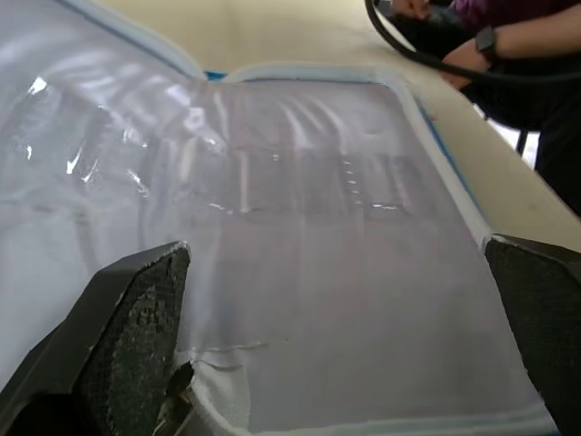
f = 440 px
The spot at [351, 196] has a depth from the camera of 5.7 in.
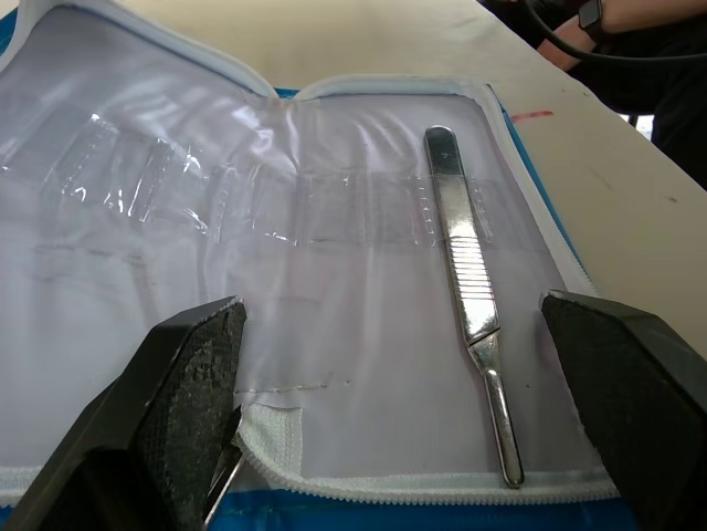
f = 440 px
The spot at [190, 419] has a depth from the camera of 2.7 in.
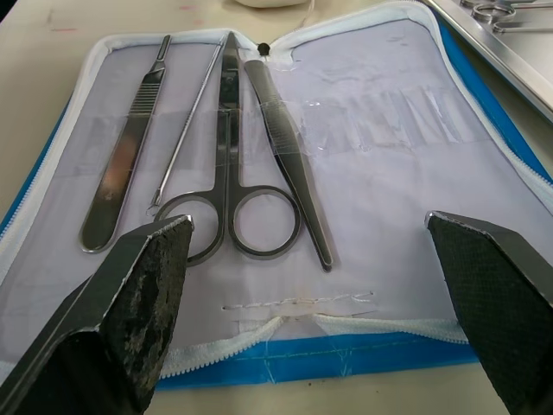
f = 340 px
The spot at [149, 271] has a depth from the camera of 2.7 in.
